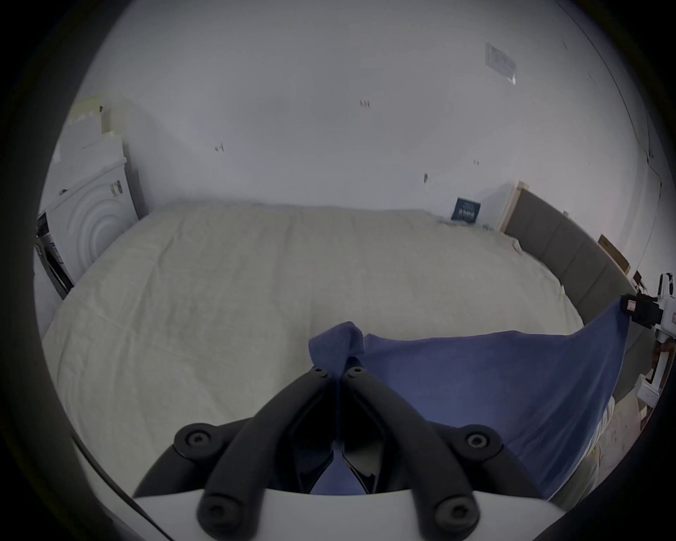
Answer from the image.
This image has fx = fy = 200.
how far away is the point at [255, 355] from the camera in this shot 30.5 cm.
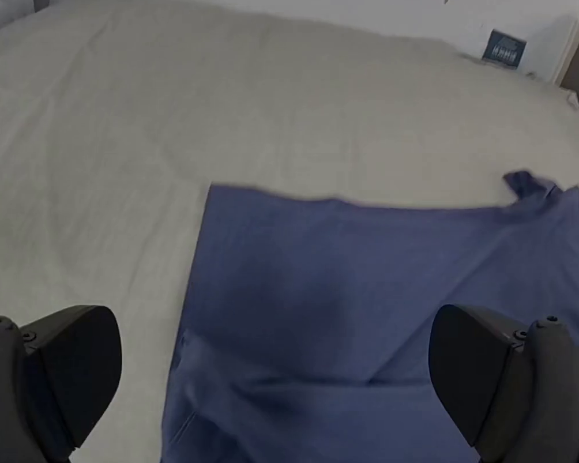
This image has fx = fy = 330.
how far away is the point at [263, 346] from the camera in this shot 27.8 cm.
